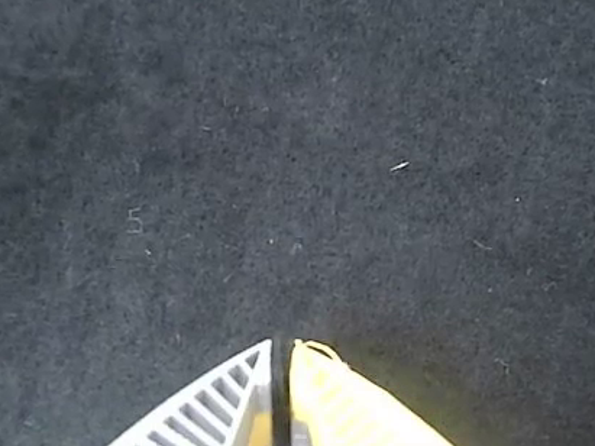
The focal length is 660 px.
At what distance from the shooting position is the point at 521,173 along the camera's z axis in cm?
15.5

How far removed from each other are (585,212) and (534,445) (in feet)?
0.18

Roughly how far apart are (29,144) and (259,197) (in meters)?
0.06

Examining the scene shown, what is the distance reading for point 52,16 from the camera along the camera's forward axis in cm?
16.8

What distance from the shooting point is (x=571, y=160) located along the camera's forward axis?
155 mm

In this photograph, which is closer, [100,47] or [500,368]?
[500,368]

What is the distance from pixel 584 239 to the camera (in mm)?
151

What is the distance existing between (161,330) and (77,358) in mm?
19

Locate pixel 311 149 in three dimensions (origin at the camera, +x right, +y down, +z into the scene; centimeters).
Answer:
(0.3, -1.7, 15.8)

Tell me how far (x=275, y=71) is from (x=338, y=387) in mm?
82

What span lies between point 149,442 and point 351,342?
58mm

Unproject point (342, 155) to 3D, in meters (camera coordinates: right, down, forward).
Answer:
(0.011, -0.016, 0.157)

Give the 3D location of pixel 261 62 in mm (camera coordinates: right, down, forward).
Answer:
(-9, -39, 164)

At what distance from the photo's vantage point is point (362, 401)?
0.11m

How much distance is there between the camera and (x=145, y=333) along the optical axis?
14.9cm

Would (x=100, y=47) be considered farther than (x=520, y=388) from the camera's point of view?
Yes

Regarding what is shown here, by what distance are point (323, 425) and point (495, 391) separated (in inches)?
2.09

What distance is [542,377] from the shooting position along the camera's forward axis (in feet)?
0.47

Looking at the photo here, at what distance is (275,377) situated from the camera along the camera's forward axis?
145 mm

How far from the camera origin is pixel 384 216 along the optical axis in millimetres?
153
